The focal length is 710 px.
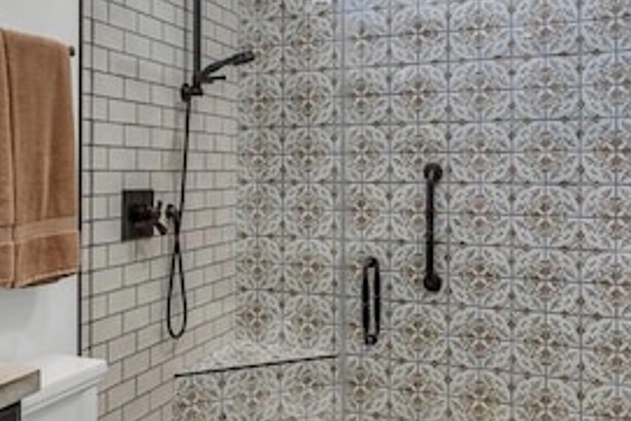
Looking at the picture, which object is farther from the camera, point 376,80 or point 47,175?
point 376,80

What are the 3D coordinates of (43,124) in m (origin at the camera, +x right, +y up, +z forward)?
(-0.74, 0.24, 1.86)

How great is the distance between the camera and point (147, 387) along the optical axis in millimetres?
2487

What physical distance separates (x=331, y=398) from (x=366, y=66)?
1266mm

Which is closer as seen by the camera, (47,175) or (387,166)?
(47,175)

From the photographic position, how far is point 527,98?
263 centimetres

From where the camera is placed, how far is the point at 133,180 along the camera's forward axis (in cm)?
241

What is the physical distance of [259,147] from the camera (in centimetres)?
275

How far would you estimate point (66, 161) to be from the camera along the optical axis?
1.94 m

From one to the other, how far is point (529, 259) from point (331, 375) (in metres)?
0.86

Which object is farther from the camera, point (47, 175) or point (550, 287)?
point (550, 287)

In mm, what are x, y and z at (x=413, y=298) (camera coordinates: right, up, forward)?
(376, -340, 2809)

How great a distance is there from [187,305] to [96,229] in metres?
0.53

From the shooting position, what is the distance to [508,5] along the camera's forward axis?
8.66 feet

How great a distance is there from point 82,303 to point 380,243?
1161 millimetres

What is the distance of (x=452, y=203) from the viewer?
9.10 ft

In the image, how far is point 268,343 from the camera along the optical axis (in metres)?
2.76

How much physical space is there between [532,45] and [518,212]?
626 mm

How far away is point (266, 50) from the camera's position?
267 centimetres

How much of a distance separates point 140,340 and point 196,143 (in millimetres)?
745

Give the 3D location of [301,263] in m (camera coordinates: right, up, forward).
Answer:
(-0.06, -0.20, 2.74)
